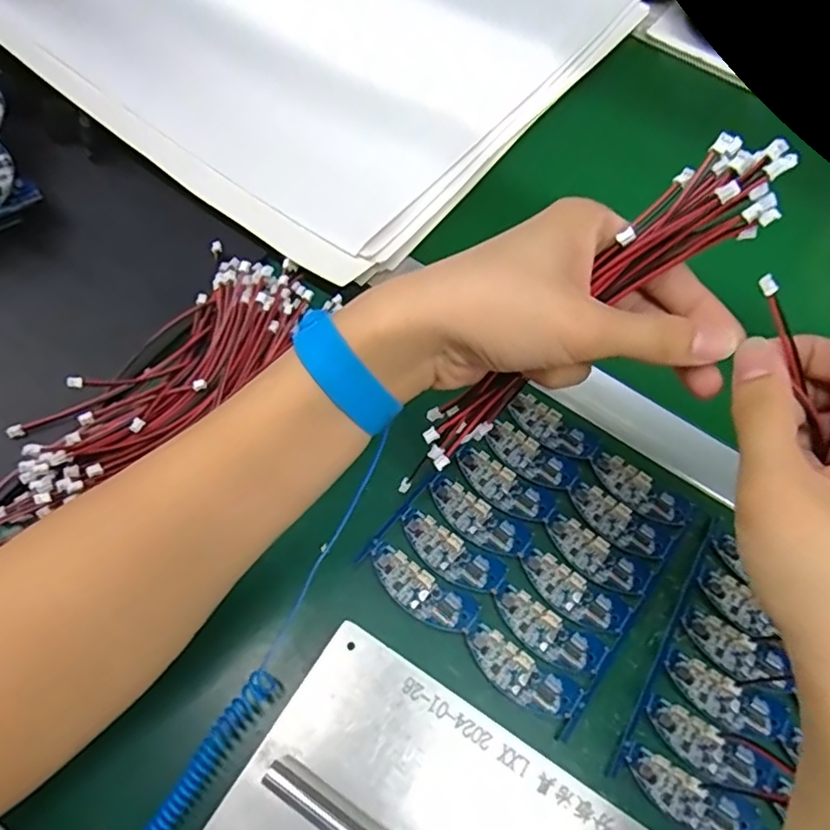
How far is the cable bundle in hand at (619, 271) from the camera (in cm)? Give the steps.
Endpoints: (405, 492), (783, 137)
Real size ≈ 23.2 cm
Size in pixels = √((783 - 405)² + (492 - 137)²) = 519 px
Focal length ≈ 600 px
Distance from the camera = focal length × real size / size in pixels = 600 × 23.2 / 519 = 26.8 cm
